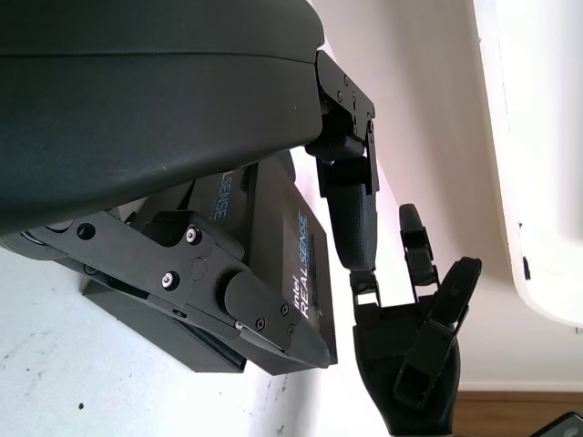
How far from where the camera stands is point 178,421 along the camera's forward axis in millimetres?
214

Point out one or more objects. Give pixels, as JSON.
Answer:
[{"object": "box", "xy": [154, 318]}, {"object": "lid", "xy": [274, 265]}]

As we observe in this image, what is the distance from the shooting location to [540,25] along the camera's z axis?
1.701 ft

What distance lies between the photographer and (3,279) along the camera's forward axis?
14.2cm
